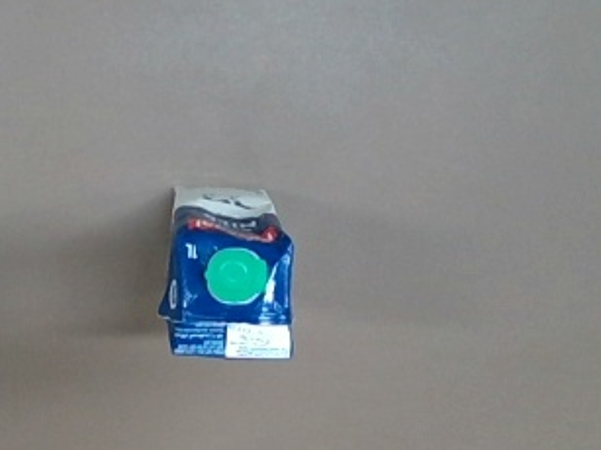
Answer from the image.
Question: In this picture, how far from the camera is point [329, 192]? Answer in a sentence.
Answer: Point [329, 192] is at a depth of 636mm.

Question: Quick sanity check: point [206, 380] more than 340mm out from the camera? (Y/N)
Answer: Y

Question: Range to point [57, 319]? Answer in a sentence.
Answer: By my estimate, point [57, 319] is 611mm from the camera.

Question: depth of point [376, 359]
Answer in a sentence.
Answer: Along the camera's viewing axis, point [376, 359] is 665mm out.

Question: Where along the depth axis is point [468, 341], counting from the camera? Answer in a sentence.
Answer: The distance between the lens and point [468, 341] is 677mm.

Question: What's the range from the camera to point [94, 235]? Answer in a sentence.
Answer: The range from the camera to point [94, 235] is 606mm.

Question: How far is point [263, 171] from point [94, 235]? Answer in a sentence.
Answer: The distance separating point [263, 171] and point [94, 235] is roughly 148mm.

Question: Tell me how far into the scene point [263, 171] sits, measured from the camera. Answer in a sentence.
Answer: Point [263, 171] has a depth from the camera of 623mm.

